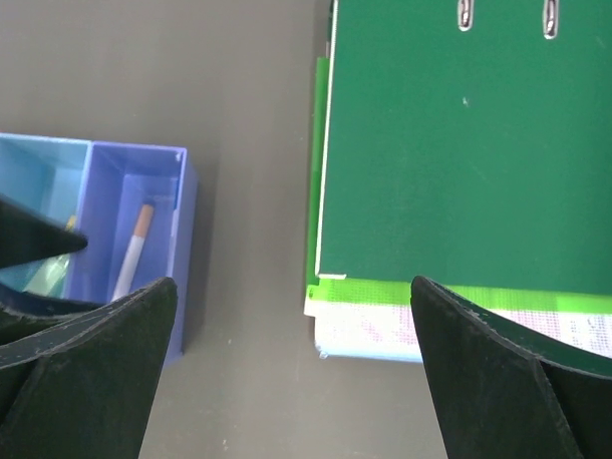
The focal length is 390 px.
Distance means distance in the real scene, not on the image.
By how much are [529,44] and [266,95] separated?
0.252 metres

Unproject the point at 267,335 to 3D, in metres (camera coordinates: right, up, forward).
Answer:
(-0.035, -0.096, 0.354)

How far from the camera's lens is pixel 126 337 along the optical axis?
105mm

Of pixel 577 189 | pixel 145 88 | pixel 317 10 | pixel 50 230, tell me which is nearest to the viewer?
pixel 50 230

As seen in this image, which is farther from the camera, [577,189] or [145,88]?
[145,88]

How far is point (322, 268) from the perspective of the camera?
1.151 feet

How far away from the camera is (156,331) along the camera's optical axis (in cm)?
12.6

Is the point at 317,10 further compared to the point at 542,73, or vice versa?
the point at 317,10

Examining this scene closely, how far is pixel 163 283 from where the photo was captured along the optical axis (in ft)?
0.442

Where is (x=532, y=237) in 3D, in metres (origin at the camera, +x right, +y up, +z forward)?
(0.208, -0.007, 0.361)

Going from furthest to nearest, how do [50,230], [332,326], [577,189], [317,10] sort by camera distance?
[317,10] → [577,189] → [332,326] → [50,230]

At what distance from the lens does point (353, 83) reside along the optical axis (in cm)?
35.3

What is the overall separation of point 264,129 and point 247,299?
0.551ft

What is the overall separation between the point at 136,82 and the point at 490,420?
42.0cm

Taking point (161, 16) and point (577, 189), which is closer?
point (577, 189)

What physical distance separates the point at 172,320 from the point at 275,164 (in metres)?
0.265

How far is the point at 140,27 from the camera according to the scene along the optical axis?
408mm

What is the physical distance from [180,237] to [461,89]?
279mm

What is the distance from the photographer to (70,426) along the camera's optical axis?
80 mm

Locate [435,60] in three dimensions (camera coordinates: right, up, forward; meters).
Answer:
(0.118, 0.153, 0.356)

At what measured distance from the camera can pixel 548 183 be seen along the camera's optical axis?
0.362 m

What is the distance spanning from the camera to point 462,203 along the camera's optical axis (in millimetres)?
357

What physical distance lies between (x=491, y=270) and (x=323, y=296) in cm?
15.5
